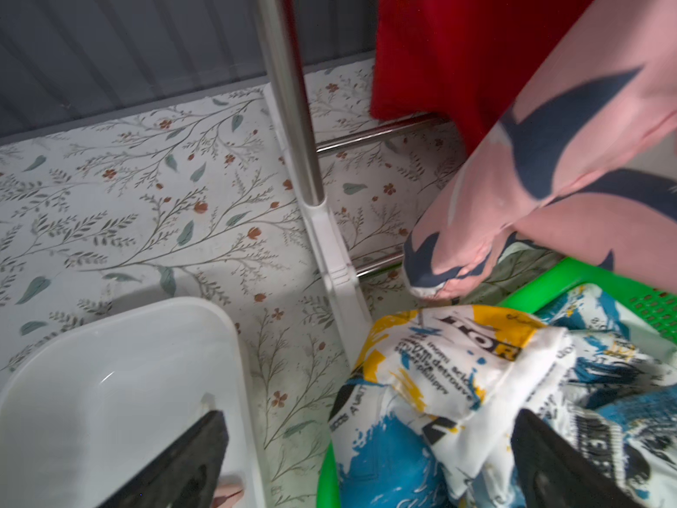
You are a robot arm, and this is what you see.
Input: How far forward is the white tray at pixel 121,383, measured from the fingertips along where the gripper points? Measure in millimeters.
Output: 124 mm
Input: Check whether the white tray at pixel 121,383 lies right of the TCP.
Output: no
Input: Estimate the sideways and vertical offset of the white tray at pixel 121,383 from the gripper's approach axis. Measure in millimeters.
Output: left 221 mm, down 123 mm
